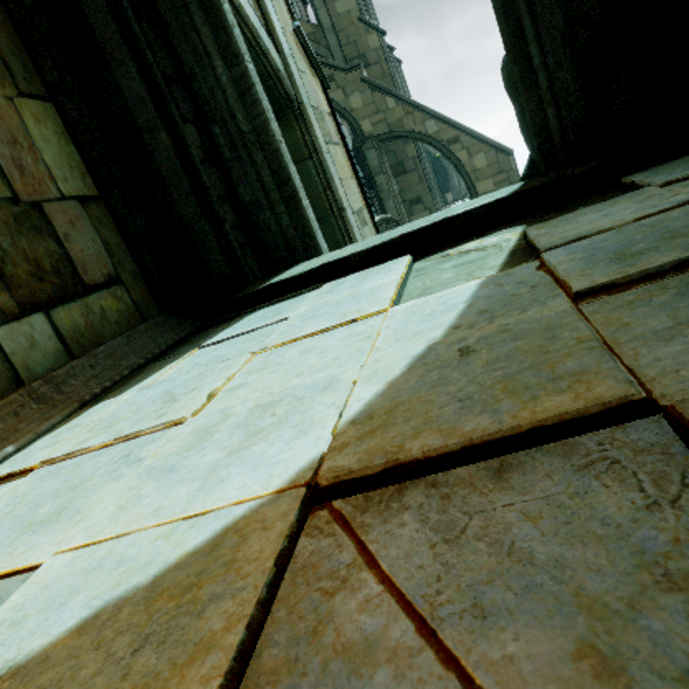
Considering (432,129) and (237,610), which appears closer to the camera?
(237,610)

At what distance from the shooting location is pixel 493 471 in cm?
110

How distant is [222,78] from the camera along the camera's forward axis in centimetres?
509

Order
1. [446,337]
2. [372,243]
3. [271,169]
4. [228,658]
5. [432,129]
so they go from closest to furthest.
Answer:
1. [228,658]
2. [446,337]
3. [372,243]
4. [271,169]
5. [432,129]

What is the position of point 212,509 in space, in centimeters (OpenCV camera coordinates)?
(-33, 42, 142)

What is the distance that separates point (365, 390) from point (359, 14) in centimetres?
2850

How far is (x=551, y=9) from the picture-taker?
4.30 meters

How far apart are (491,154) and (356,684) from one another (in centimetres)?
2404

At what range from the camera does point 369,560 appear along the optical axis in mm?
1010

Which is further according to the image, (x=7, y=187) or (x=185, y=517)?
(x=7, y=187)

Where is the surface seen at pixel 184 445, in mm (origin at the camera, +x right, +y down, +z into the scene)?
(-557, 359, 1986)

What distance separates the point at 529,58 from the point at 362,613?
5162 millimetres

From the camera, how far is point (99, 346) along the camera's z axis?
159 inches

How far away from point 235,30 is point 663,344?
210 inches

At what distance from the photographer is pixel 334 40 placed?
25.8m

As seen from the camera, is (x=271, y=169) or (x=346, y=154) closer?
(x=271, y=169)

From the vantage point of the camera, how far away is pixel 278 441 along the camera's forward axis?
1.66 m

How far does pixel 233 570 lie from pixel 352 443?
42 centimetres

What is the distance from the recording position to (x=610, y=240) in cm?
220

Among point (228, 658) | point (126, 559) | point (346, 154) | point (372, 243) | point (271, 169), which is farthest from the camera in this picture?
point (346, 154)

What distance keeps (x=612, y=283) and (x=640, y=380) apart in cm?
68

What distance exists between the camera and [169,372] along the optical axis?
360cm

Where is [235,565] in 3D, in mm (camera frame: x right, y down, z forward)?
(-215, 453, 1132)
